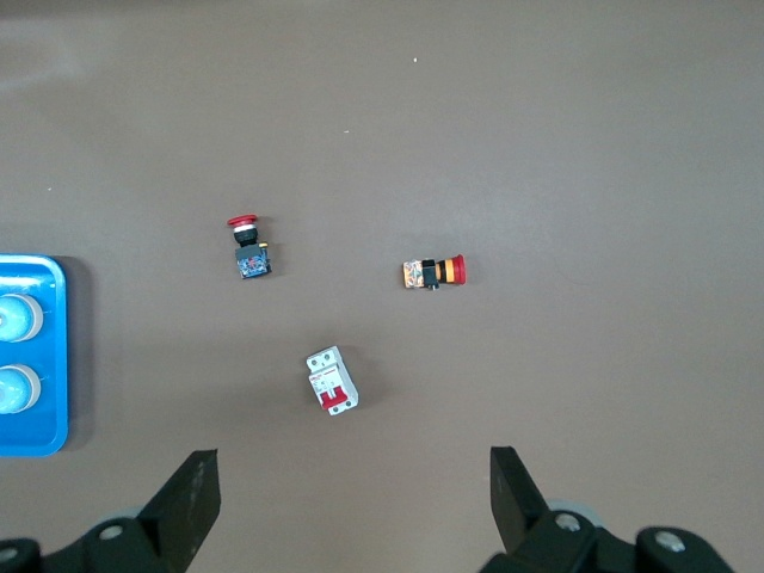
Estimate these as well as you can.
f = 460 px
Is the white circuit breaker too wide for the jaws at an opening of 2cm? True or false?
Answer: True
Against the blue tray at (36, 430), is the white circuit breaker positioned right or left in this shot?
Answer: Right
